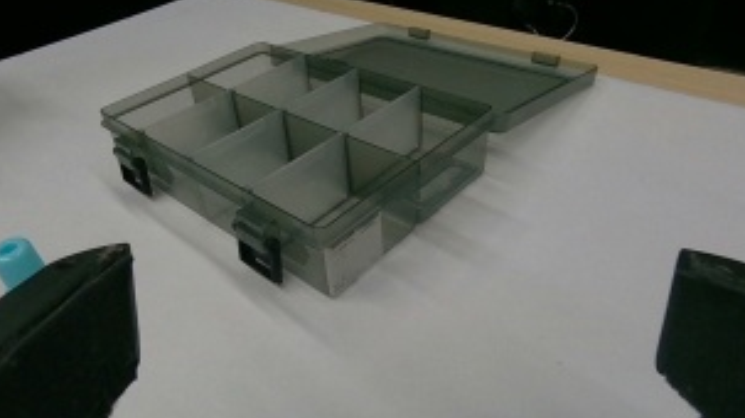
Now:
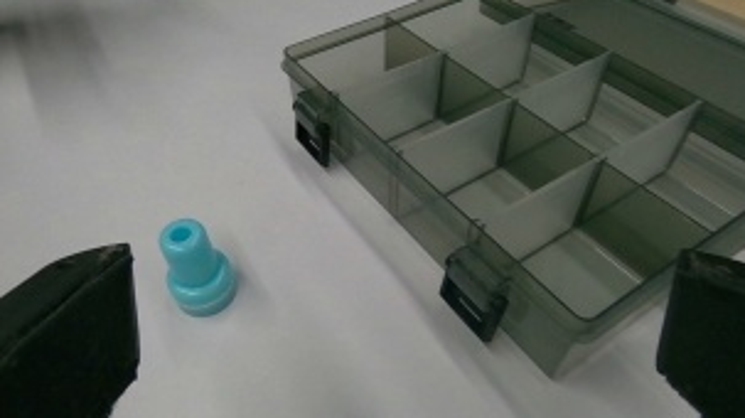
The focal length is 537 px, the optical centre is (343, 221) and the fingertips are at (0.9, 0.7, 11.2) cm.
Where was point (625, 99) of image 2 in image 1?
[380, 102]
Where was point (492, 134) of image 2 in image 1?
[275, 139]
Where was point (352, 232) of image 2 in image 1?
[174, 238]
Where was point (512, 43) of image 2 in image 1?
[290, 77]
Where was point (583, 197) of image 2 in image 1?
[345, 168]
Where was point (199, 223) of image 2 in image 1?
[25, 239]
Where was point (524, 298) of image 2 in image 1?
[286, 234]
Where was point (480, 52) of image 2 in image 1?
[260, 85]
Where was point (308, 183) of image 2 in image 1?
[138, 212]
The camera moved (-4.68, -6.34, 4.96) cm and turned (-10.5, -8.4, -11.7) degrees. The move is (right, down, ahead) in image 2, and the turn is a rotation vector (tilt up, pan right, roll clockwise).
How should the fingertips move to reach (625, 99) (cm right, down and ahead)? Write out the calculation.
Match in image 1: (380, 102)
Lens distortion: small
With the camera's turn undone = (380, 102) rotated by (10.5, 8.4, 11.7) degrees = (501, 9)
Disparity in x = 501 − 625 = -124 px
Pixels from centre = 501 − 343 = 158 px
Depth = (focal length × move right − pixels from centre × move ahead) ÷ disparity = (537 × (-4.68) − 158 × 4.96) ÷ (-124) = (-2513.16 − 783.68) ÷ (-124) = -3296.84 ÷ (-124) = 26.6 cm
Right of the camera ≈ 14.2 cm
Down from the camera ≈ -6.1 cm
Offset = (right, down, depth) − fingertips = (14.2, -6.1, 26.6) − (0.9, 0.7, 11.2) = (13.3, -6.8, 15.4) cm
Between the fingers? no
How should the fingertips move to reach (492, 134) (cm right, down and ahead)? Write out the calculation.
Match in image 1: (275, 139)
Lens distortion: small
With the camera's turn undone = (275, 139) rotated by (10.5, 8.4, 11.7) degrees = (382, 31)
Disparity in x = 382 − 492 = -110 px
Pixels from centre = 382 − 343 = 39 px
Depth = (focal length × move right − pixels from centre × move ahead) ÷ disparity = (537 × (-4.68) − 39 × 4.96) ÷ (-110) = (-2513.16 − 193.44) ÷ (-110) = -2706.6 ÷ (-110) = 24.6 cm
Right of the camera = (x − centre x) × depth ÷ focal length = (492 − 343) × 24.6 ÷ 537 = 6.8 cm
Down from the camera = (y − centre y) × depth ÷ focal length = (134 − 221) × 24.6 ÷ 537 = -4.0 cm
Offset = (right, down, depth) − fingertips = (6.8, -4.0, 24.6) − (0.9, 0.7, 11.2) = (5.9, -4.7, 13.4) cm
Between the fingers? no
